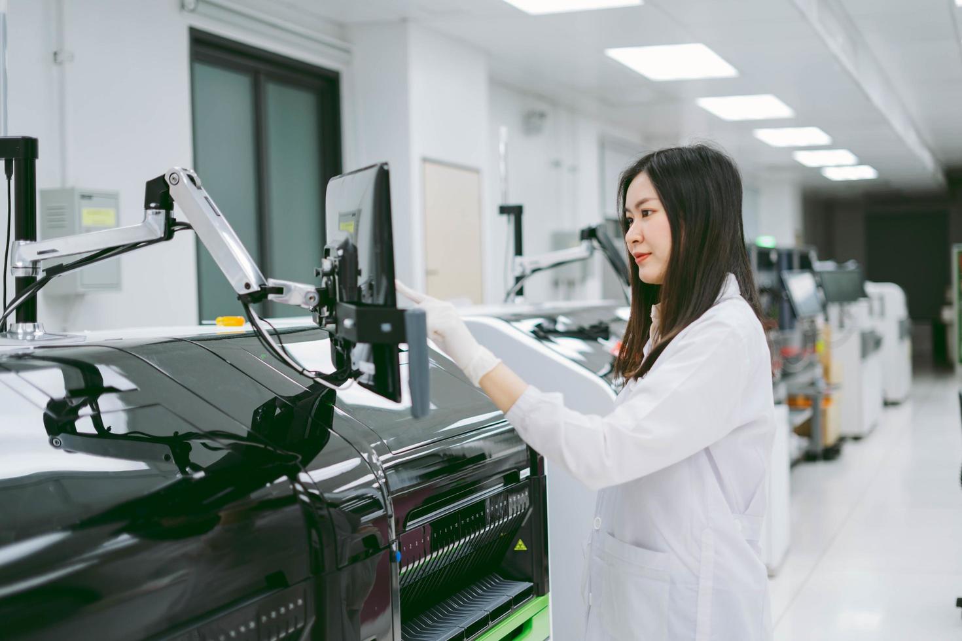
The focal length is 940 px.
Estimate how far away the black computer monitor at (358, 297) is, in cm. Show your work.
Opposite edges: (367, 166), (388, 399)
Physical span ≈ 32.0 cm
Span in pixels = √((388 - 367)² + (399 - 166)²) = 234 px
Distance from the camera = focal length · physical span / span in pixels = 940 · 32.0 / 234 = 128.5 cm
